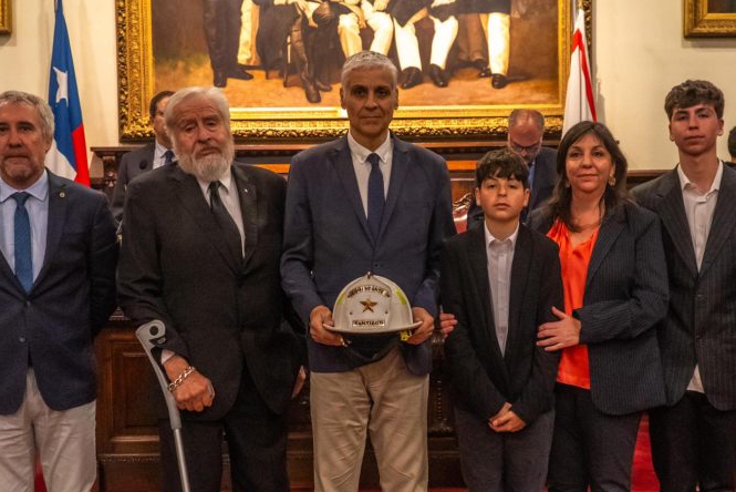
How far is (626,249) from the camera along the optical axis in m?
3.14

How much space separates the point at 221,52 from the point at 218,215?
3.93 meters

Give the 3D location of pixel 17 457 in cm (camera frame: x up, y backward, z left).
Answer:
(-67, -313, 111)

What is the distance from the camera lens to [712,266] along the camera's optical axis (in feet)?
10.4

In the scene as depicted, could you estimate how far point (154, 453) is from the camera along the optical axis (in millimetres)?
4500

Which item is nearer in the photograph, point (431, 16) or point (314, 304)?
point (314, 304)

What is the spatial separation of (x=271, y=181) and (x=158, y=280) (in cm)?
50

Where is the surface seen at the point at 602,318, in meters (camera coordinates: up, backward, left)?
(-0.23, -3.07, -0.75)

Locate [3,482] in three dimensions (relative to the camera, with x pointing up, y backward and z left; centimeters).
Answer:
(-74, -311, 114)

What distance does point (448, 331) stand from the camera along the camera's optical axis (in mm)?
3104

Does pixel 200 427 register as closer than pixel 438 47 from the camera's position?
Yes

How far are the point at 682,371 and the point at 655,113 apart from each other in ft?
13.5

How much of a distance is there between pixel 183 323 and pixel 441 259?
2.81 feet

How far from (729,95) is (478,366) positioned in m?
4.65

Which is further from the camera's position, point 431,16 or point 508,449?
point 431,16

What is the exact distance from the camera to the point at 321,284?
311 cm

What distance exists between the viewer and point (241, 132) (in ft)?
22.5

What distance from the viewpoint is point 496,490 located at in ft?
10.2

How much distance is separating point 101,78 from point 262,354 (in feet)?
14.4

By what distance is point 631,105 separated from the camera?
22.7 ft

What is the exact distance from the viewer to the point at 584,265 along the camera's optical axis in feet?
10.5
